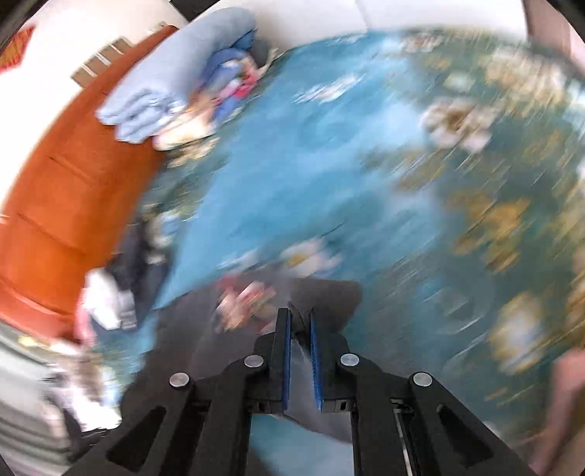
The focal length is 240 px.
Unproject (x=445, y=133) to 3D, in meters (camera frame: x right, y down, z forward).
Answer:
(0.261, -0.185, 0.322)

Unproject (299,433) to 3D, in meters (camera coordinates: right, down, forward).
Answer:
(0.008, 0.236, 0.219)

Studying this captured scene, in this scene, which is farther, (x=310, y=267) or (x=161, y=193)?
(x=161, y=193)

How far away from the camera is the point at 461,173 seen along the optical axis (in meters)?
0.278

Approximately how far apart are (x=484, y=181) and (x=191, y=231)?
0.607 metres

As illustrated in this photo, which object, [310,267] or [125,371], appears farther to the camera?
[125,371]

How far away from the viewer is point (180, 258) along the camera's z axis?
52.7 centimetres

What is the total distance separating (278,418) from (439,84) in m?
0.692

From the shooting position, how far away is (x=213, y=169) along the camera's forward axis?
657 mm

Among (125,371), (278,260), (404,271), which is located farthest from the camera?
(125,371)

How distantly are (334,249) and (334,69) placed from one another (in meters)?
0.659

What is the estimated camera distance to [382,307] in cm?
25.8

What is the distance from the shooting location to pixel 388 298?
0.259 m

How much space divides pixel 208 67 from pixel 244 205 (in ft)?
2.191

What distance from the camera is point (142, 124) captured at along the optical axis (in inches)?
28.06

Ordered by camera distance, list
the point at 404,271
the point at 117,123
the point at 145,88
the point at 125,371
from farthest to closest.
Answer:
the point at 117,123 > the point at 145,88 > the point at 125,371 > the point at 404,271

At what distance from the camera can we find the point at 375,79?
1.638 feet

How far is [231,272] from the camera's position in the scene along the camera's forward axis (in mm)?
414

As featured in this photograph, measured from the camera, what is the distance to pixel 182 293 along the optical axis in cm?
45.9

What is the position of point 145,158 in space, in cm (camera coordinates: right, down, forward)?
(-67.9, -37.9, 91.2)

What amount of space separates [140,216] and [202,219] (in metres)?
0.473

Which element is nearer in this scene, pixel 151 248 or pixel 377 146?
pixel 377 146

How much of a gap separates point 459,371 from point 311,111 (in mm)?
607
